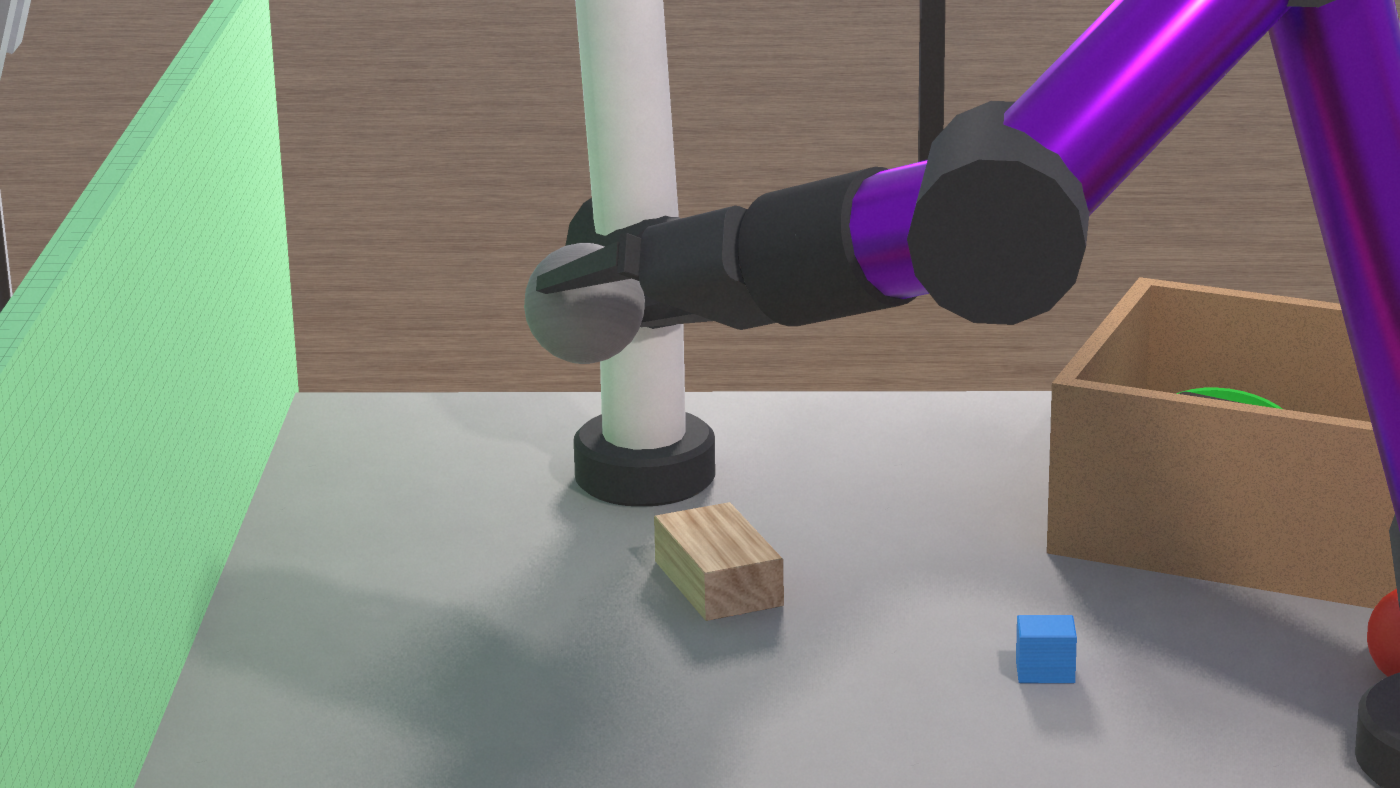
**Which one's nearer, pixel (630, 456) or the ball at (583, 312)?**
ball at (583, 312)

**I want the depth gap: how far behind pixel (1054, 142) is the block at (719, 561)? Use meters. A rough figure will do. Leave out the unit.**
0.4

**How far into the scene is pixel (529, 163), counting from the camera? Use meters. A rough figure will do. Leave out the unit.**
5.4

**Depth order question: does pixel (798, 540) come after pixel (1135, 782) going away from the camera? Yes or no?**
Yes.

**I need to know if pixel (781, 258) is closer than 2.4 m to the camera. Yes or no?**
Yes.

